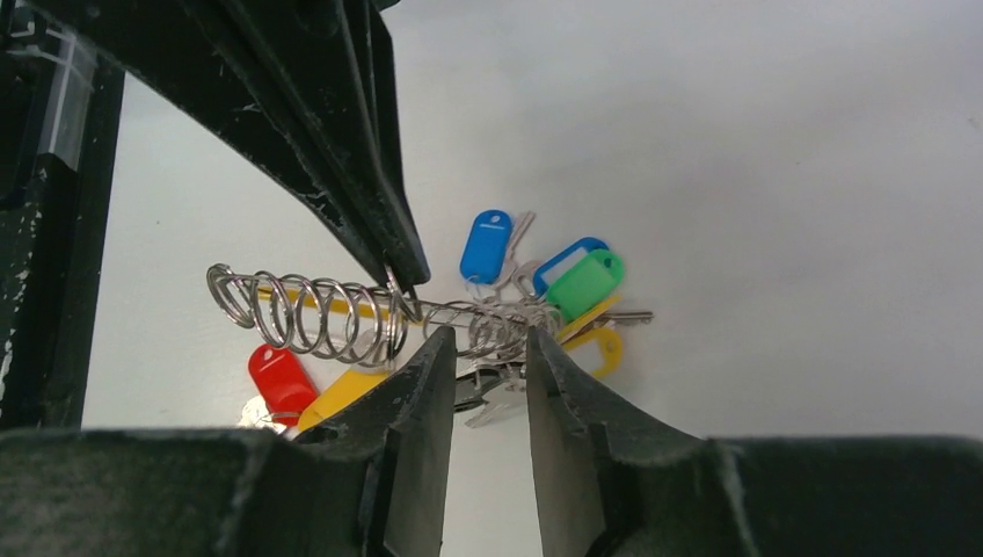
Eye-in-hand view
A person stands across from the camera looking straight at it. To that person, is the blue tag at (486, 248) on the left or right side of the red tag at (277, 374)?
Left.

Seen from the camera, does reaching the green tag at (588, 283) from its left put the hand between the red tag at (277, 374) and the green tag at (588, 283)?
Yes.

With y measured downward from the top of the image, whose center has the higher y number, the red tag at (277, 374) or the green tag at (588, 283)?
The red tag.

